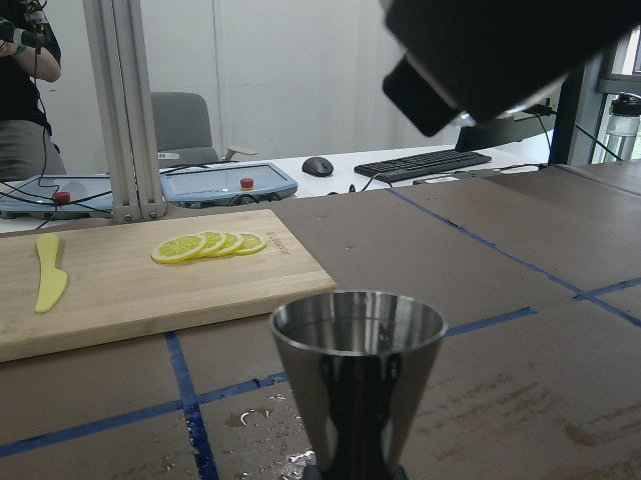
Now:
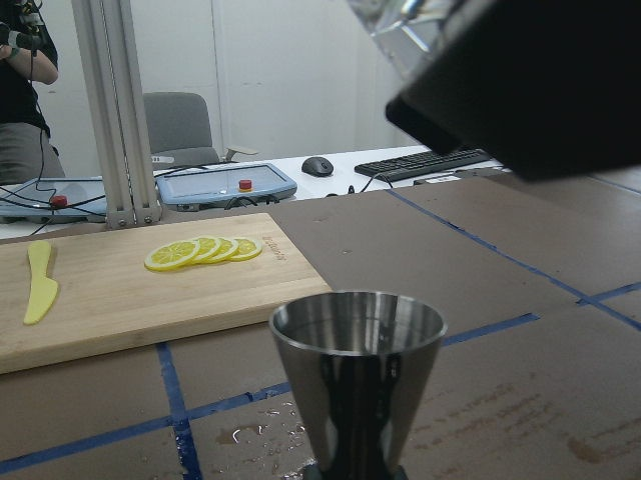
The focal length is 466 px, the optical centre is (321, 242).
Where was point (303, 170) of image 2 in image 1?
[304, 170]
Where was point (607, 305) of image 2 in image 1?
[603, 300]
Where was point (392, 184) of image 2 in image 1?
[391, 184]
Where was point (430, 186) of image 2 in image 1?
[429, 186]
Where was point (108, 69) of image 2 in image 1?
[117, 66]
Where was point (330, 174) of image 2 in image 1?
[330, 174]
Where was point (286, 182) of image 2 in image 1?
[287, 181]
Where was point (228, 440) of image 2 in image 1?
[237, 423]
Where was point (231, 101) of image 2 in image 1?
[231, 102]
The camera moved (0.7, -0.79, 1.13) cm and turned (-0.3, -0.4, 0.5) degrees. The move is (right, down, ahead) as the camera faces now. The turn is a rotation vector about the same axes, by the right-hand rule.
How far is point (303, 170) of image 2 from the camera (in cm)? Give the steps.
Match in image 1: (304, 170)
Lens distortion: small
Corrected for the turn = (304, 170) rotated by (0.3, 0.4, -0.5) degrees = (307, 168)
Parallax in x = 307 − 303 = 4 px, too small to triangulate
Depth by eye ≈ 129.0 cm
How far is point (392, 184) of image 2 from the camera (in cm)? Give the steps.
Match in image 1: (391, 184)
Lens distortion: small
Corrected for the turn = (391, 184) rotated by (0.3, 0.4, -0.5) degrees = (394, 181)
Parallax in y = 181 − 184 = -3 px, too small to triangulate
Depth by eye ≈ 118.8 cm
